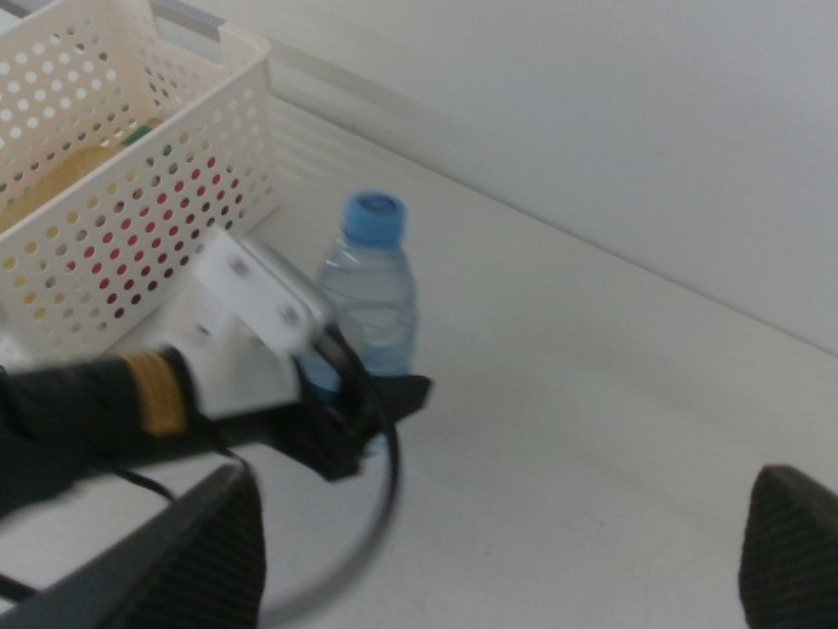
Relative to my fingers, the blue cap at (374, 212) is on my left.
Relative to my fingers, the bottle at (365, 280) is on my left.
The remaining forward travel before the fingers are even with the bottle at (365, 280) is 28.5cm.
Along the gripper's pointing direction, the blue cap at (374, 212) lies ahead of the fingertips by 27.1cm.
